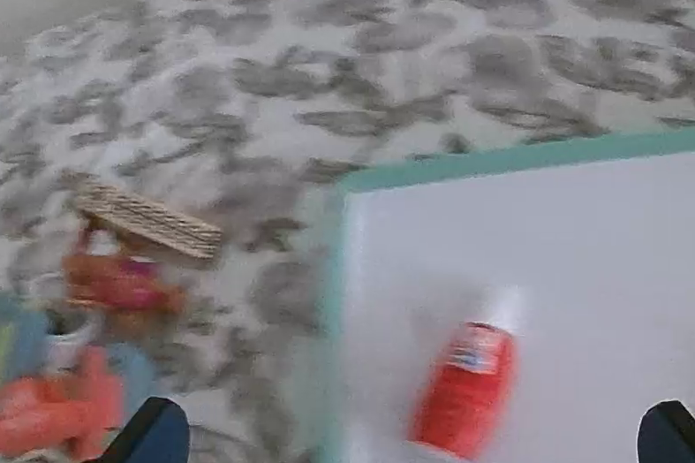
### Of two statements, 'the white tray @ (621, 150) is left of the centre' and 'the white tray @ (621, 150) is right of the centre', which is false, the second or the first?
the first

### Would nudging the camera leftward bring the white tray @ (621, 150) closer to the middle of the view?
no

